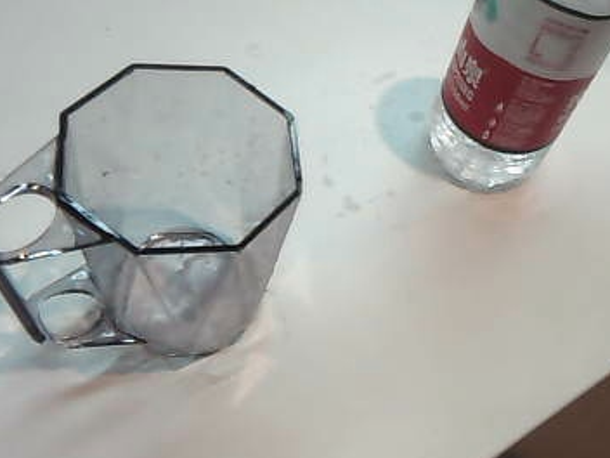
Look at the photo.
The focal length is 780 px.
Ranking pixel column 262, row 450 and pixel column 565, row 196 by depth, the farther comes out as pixel column 565, row 196.
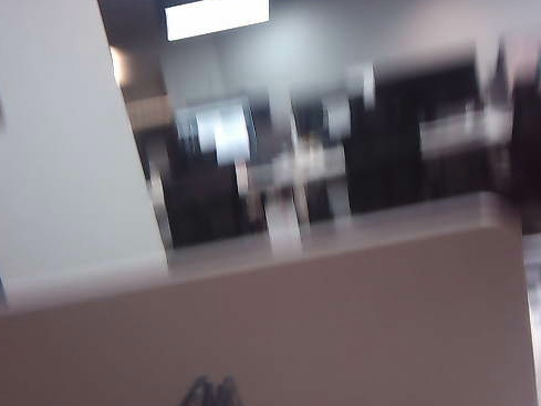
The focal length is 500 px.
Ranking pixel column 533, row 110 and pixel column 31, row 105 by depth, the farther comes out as pixel column 533, row 110.
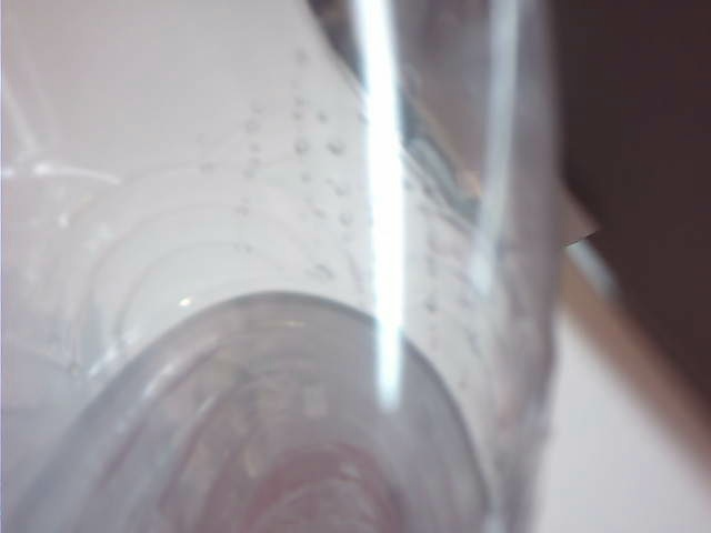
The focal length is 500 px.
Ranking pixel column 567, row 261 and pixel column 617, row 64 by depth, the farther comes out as pixel column 567, row 261.
